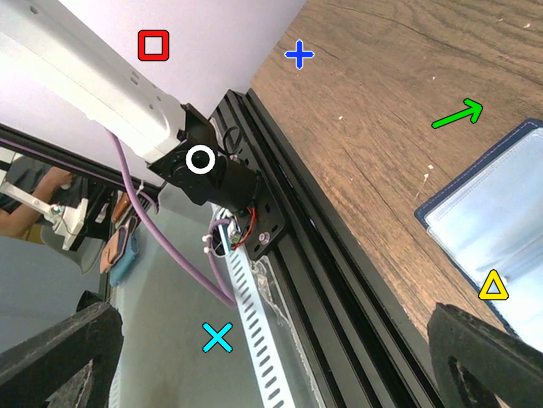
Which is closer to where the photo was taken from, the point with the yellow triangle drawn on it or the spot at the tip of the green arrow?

the point with the yellow triangle drawn on it

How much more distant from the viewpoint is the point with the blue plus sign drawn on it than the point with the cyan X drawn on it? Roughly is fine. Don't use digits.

ten centimetres

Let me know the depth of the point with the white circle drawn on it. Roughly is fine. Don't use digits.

thirty-seven centimetres

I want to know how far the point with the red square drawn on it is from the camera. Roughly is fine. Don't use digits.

fifty-nine centimetres

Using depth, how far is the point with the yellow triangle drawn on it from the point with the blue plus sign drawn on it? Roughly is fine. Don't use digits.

forty-two centimetres

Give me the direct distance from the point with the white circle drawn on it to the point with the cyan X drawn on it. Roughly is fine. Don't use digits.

twenty-two centimetres

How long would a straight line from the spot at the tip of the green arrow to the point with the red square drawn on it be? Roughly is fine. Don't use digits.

fifty-four centimetres

